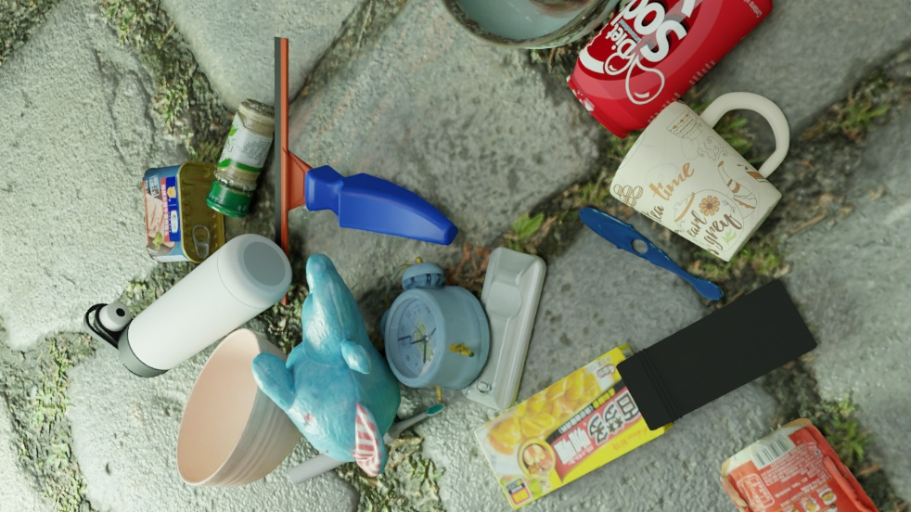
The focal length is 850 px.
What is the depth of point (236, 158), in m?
0.792
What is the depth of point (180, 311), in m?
0.786
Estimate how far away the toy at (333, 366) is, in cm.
71.0
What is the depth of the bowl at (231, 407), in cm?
79.4
